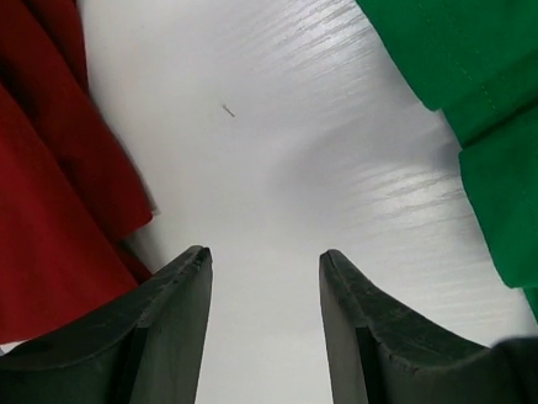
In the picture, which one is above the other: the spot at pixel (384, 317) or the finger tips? the finger tips
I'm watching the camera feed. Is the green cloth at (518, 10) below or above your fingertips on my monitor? above
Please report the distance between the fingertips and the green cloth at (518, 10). 9.8 centimetres
